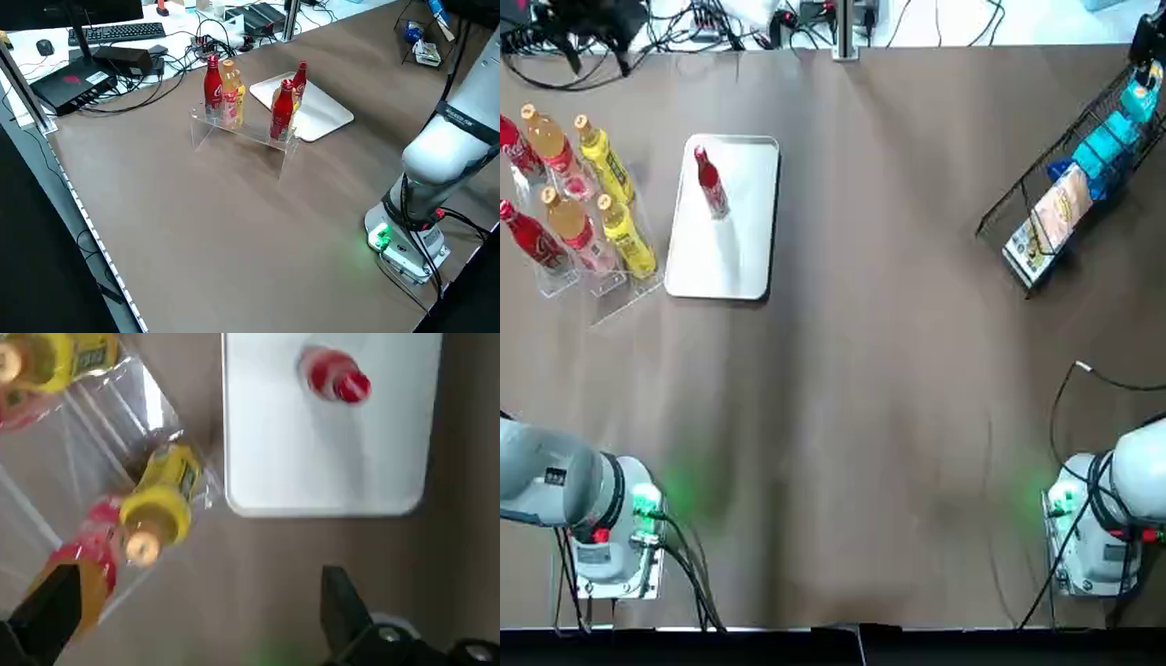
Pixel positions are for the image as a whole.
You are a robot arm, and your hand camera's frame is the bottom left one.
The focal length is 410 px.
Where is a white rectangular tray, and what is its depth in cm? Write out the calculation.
Location: (329, 472)
Endpoints: (222, 362), (439, 362)
Size in pixels = 439 - 222 = 217 px
True size ≈ 27.5 cm
Depth = focal length × true size / size in pixels = 410 × 27.5 / 217 = 52.0 cm
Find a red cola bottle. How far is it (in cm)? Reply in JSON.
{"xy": [336, 378], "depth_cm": 36.5}
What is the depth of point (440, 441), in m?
0.544
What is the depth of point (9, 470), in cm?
57.4
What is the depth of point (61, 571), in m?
0.131
